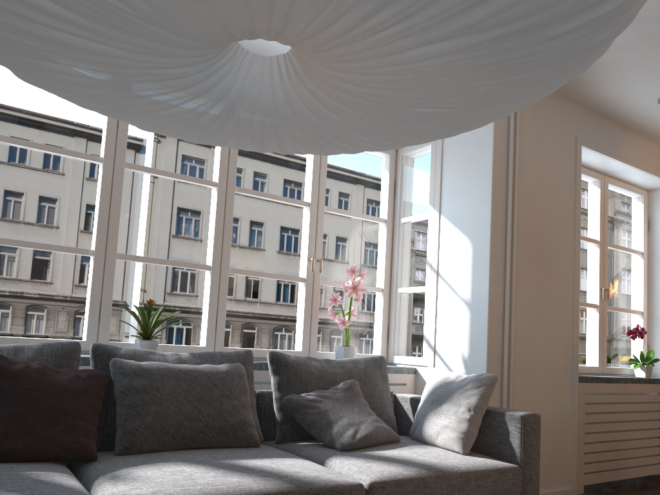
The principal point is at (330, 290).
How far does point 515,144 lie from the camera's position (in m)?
3.73

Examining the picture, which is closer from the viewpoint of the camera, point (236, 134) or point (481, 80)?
point (481, 80)

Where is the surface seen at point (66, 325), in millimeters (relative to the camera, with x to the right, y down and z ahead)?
(-24256, 3198, 52380)

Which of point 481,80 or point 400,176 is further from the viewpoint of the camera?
point 400,176

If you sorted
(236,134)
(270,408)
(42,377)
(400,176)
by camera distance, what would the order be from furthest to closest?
(400,176) > (270,408) > (42,377) > (236,134)

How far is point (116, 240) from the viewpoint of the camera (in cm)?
323

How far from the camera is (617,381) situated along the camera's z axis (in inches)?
169

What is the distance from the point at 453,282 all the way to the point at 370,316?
162 feet

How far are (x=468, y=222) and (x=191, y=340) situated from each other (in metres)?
50.4

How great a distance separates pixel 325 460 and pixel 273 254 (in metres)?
51.4

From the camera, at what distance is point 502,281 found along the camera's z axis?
362 cm

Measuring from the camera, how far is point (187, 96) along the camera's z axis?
1.24 metres

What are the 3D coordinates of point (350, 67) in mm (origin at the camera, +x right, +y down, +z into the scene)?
(39, -416, 1067)

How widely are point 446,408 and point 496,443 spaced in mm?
297

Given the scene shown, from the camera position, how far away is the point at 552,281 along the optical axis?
12.8ft

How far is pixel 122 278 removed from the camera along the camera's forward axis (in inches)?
2119

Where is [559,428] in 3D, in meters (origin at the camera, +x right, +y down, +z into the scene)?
(1.56, 0.94, 3.88)

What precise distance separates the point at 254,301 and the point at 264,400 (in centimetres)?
5027

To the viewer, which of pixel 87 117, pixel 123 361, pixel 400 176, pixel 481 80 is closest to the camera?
pixel 481 80

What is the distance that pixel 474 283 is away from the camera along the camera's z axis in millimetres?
3658

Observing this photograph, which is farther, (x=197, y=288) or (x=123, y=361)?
(x=197, y=288)

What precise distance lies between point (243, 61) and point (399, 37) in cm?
40

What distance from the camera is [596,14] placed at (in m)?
0.96
